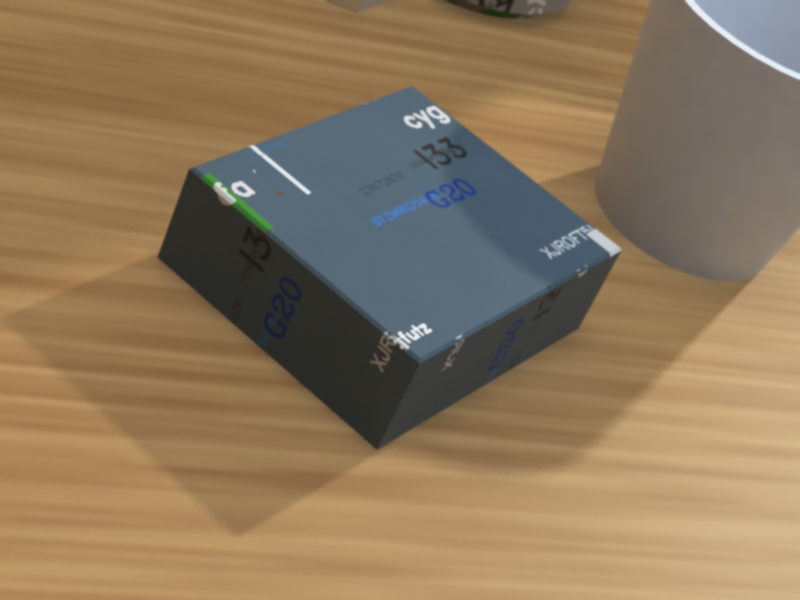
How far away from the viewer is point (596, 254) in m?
0.476

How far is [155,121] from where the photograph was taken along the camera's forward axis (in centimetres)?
50.5

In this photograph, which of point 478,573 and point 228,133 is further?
point 228,133

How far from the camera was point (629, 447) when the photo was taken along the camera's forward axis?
470 mm

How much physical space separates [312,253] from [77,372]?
6.1 cm

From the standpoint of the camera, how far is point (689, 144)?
51.4cm

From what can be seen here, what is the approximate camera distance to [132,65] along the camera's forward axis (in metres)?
0.521

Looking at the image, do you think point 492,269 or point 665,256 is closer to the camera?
point 492,269

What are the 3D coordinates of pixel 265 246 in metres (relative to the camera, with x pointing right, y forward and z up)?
(-0.032, 0.435, 0.013)

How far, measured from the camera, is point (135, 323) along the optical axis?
1.439ft

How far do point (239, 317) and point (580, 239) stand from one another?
93mm

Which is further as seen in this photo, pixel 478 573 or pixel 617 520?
pixel 617 520

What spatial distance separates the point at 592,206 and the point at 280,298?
5.72 inches

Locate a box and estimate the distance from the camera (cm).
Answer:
(386, 259), 44.2 cm

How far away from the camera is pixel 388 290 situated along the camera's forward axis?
43.3 cm

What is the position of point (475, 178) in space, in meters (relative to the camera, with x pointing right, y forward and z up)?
(0.020, 0.483, 0.032)

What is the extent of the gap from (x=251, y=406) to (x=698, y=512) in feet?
0.380

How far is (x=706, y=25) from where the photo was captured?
49.4cm
